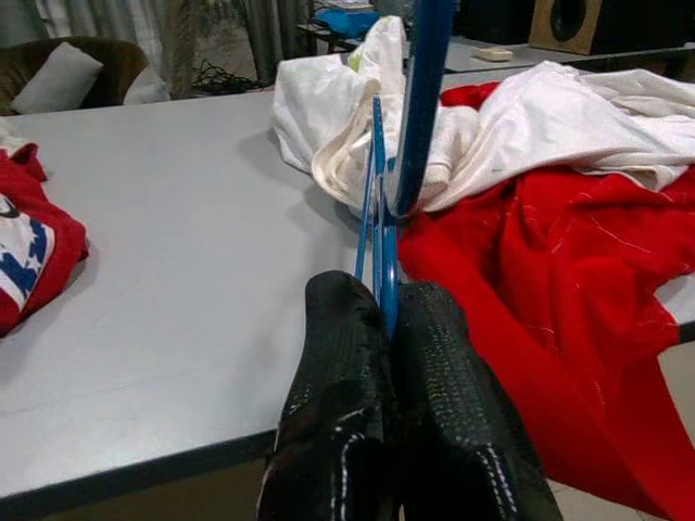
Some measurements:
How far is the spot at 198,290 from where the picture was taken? Approximately 27.3 centimeters.
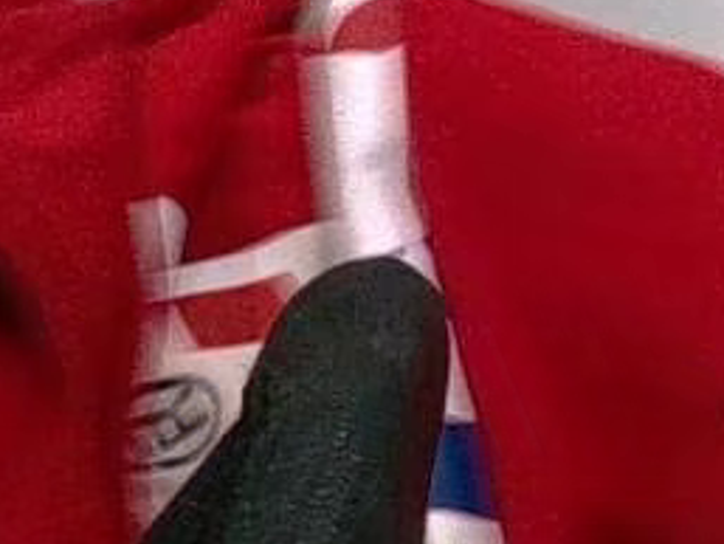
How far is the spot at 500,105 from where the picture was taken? Approximately 17.1 centimeters.
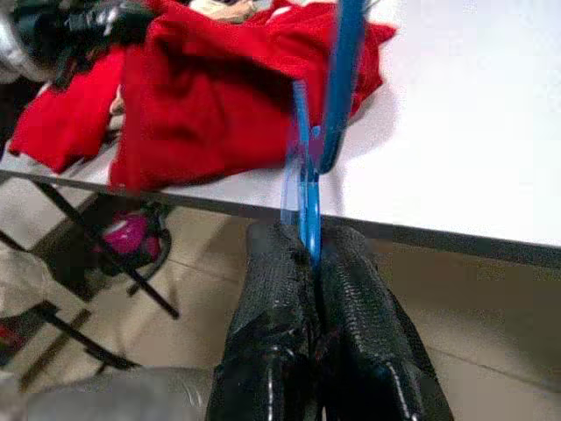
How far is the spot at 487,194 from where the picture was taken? Approximately 20.7 centimeters.
